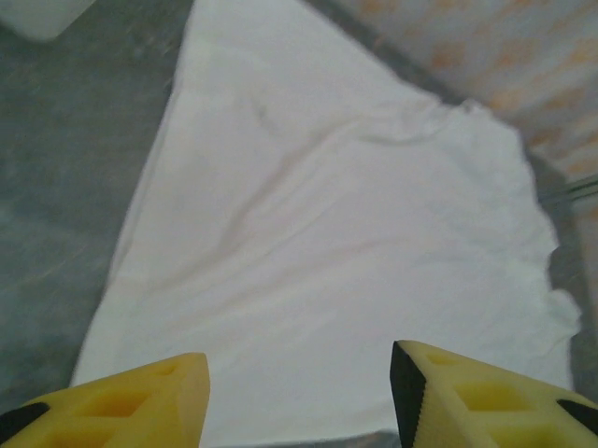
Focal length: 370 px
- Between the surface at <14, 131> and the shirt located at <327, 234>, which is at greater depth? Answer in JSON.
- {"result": "shirt located at <327, 234>"}
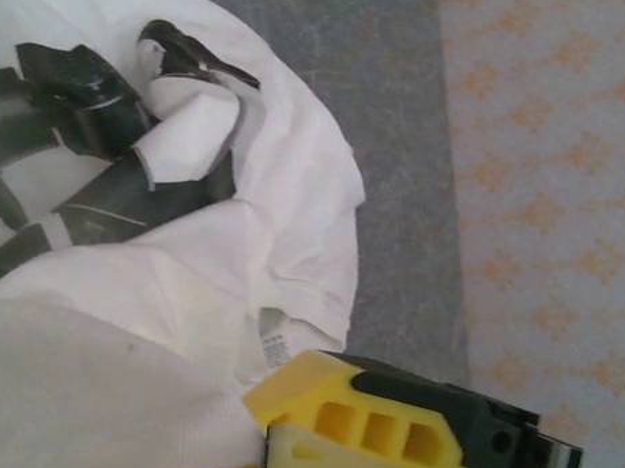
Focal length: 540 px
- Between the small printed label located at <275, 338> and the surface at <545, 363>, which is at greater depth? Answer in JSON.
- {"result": "surface at <545, 363>"}
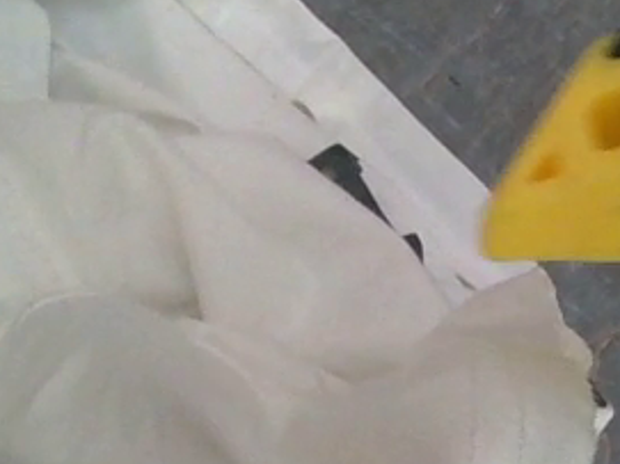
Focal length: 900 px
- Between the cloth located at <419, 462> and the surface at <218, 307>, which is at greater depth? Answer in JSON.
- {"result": "surface at <218, 307>"}
